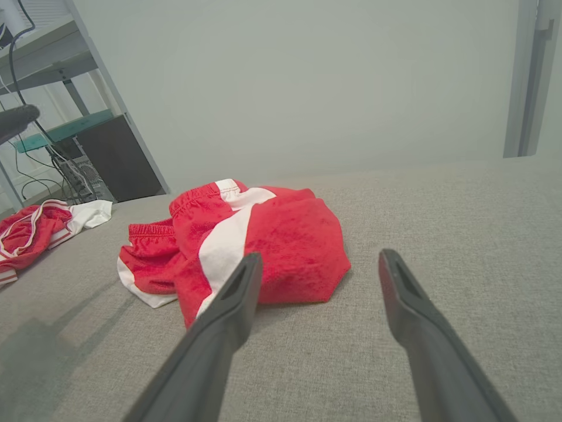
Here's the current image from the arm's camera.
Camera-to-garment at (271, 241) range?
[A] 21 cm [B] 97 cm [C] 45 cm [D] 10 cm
[A] 21 cm
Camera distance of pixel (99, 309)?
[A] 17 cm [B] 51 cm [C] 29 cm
[C] 29 cm
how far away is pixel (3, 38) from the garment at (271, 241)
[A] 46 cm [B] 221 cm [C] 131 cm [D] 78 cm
[C] 131 cm
